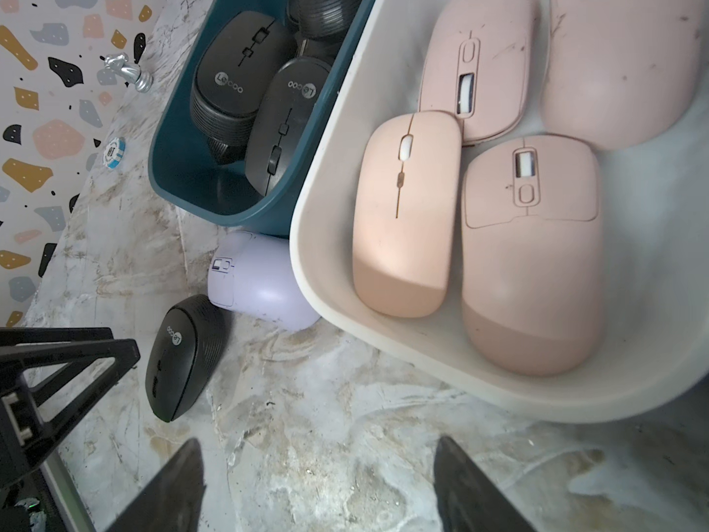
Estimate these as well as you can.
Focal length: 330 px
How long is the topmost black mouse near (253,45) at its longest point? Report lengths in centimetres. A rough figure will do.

Around 10 centimetres, longest side.

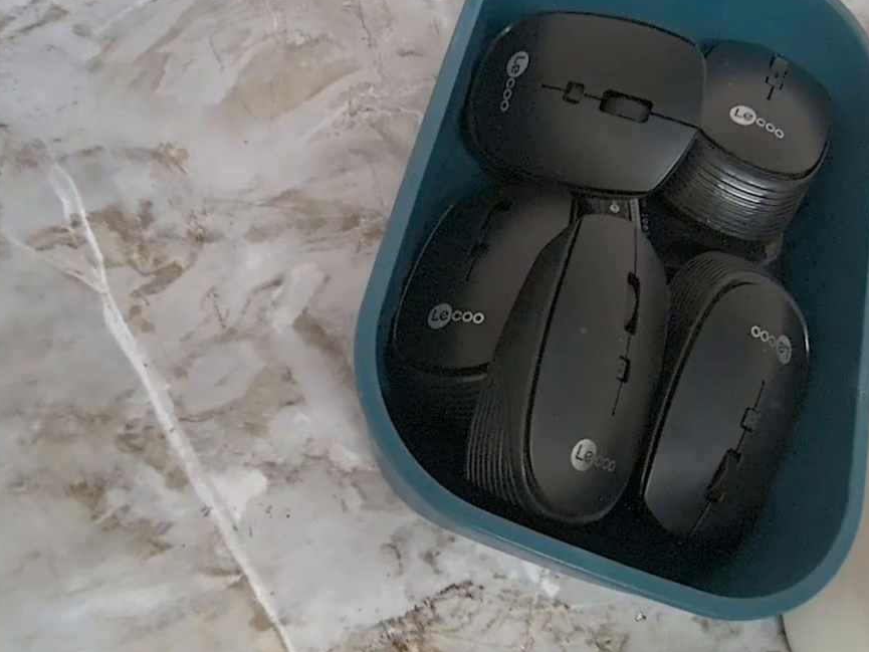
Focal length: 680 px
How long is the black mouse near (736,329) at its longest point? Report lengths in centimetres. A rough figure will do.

Around 9 centimetres, longest side.

